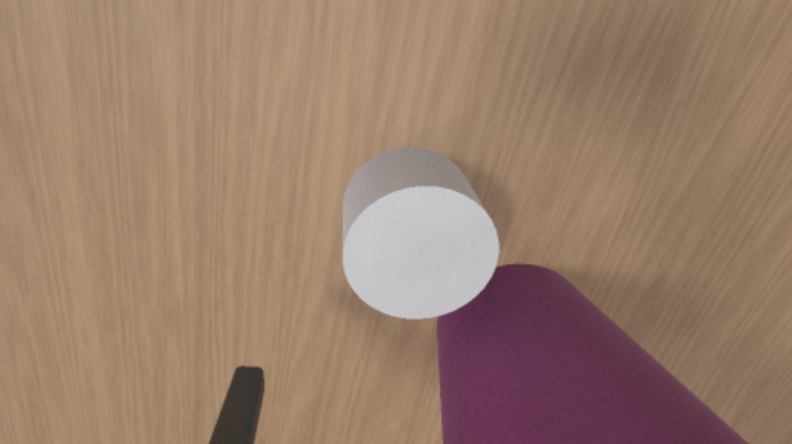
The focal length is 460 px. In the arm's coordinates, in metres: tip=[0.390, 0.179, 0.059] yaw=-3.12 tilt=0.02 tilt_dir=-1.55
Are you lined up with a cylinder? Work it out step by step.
Cylinder: pixel (415, 235)
Spot straight below the gripper: (391, 273)
Error right in the image ≈ 0.001 m
Error up in the image ≈ 0.039 m
Image right, in the arm's axes = (cos(yaw), sin(yaw)) = (cos(-3.12), sin(-3.12)) = (-1.000, -0.022)
Image up, in the arm's axes = (-sin(yaw), cos(yaw)) = (0.022, -1.000)
Move = error right × image right + error up × image up = 0.001 × (-1.000, -0.022) + 0.039 × (0.022, -1.000) = (0.000, -0.039) m
Goal = tip + move = (0.390, 0.179) + (0.000, -0.039) = (0.390, 0.140) m
Distance to move = √(0.000² + (-0.039)²) = 0.039 m
Lined up (within 0.02 m)? 0.039 ≥ 0.02, so no
